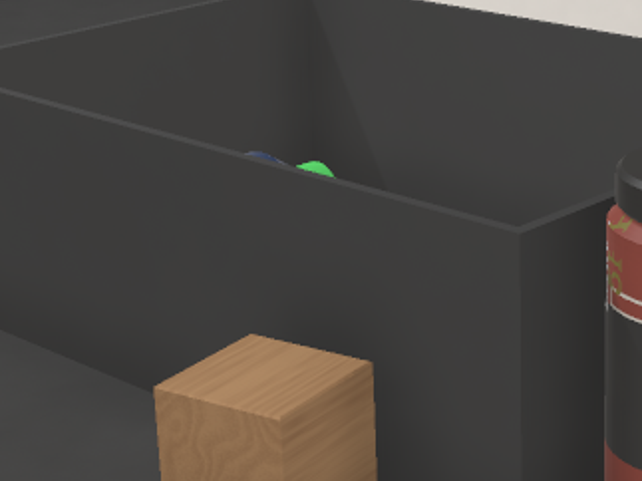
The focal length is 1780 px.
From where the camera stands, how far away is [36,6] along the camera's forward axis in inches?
61.94

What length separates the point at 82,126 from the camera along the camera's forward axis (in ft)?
2.523

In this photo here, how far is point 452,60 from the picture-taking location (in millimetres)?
954

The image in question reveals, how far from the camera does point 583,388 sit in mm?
645

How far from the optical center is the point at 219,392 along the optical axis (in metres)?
0.642

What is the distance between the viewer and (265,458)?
2.062ft

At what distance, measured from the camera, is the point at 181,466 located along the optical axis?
654mm

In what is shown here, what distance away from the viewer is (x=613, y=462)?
63.1 cm
